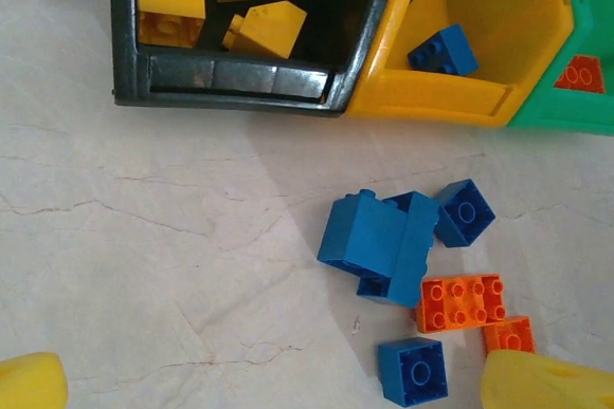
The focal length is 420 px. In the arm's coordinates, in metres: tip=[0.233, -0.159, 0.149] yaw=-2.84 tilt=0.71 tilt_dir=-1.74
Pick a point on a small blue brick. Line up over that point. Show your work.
Small blue brick: at (413, 371)
Where the gripper would land: (176, 325)
Gap right in the picture ≈ 0.129 m
Gap up in the picture ≈ -0.029 m
Picture right, in the arm's axes = (cos(yaw), sin(yaw)) = (cos(-2.84), sin(-2.84)) = (-0.955, -0.297)
Picture up, in the arm's axes = (-sin(yaw), cos(yaw)) = (0.297, -0.955)
Move = gap right × picture right + gap up × picture up = 0.129 × (-0.955, -0.297) + (-0.029) × (0.297, -0.955) = (-0.132, -0.011) m
Target = tip + move = (0.233, -0.159) + (-0.132, -0.011) = (0.101, -0.170) m
Length of the move = √((-0.132)² + (-0.011)²) = 0.132 m
Lined up before moving (within 0.02 m)? 0.132 ≥ 0.02, so no
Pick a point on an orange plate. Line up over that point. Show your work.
Orange plate: at (461, 302)
Where the gripper would land: (176, 325)
Gap right in the picture ≈ 0.169 m
Gap up in the picture ≈ 0.009 m
Picture right, in the arm's axes = (cos(yaw), sin(yaw)) = (cos(-2.84), sin(-2.84)) = (-0.955, -0.297)
Picture up, in the arm's axes = (-sin(yaw), cos(yaw)) = (0.297, -0.955)
Move = gap right × picture right + gap up × picture up = 0.169 × (-0.955, -0.297) + 0.009 × (0.297, -0.955) = (-0.159, -0.059) m
Target = tip + move = (0.233, -0.159) + (-0.159, -0.059) = (0.074, -0.218) m
Length of the move = √((-0.159)² + (-0.059)²) = 0.170 m
Lined up before moving (within 0.02 m)? 0.170 ≥ 0.02, so no
